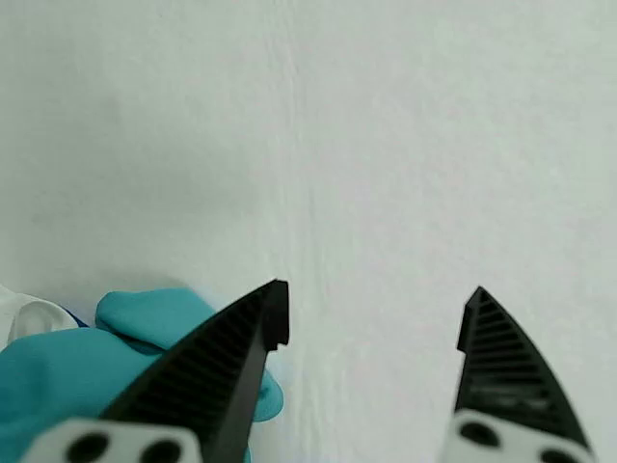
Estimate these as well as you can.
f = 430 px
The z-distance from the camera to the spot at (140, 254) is 0.269m.
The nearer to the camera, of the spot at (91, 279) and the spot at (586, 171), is the spot at (586, 171).
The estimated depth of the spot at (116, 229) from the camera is 0.271m.
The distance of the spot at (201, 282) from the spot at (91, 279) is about 0.072m.
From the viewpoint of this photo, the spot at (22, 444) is 0.181m away.
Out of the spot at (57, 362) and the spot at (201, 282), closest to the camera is the spot at (57, 362).
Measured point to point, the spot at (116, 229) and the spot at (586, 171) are 0.271m apart.
